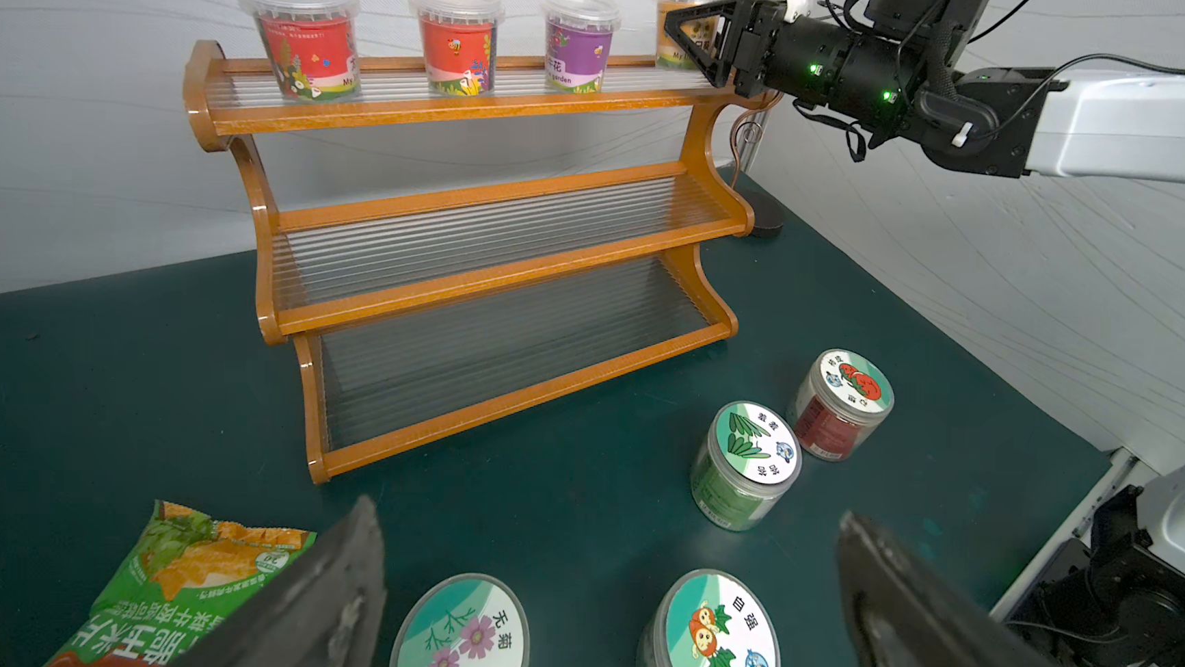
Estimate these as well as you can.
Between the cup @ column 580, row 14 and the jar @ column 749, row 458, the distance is 380 millimetres.
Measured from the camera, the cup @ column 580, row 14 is 368 millimetres away.
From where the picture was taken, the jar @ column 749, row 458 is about 408 millimetres away.
